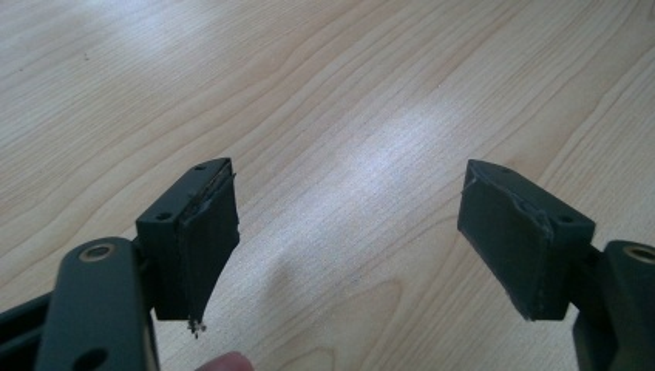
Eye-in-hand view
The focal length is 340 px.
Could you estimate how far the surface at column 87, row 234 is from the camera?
Around 15.0 cm.
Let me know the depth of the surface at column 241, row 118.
Around 17.4 cm.
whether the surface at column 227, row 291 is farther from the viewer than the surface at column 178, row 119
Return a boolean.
False
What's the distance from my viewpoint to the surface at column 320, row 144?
Around 16.6 cm.
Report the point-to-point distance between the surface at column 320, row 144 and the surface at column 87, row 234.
Around 11.4 cm.
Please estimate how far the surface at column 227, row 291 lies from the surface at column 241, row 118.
Around 8.6 cm.
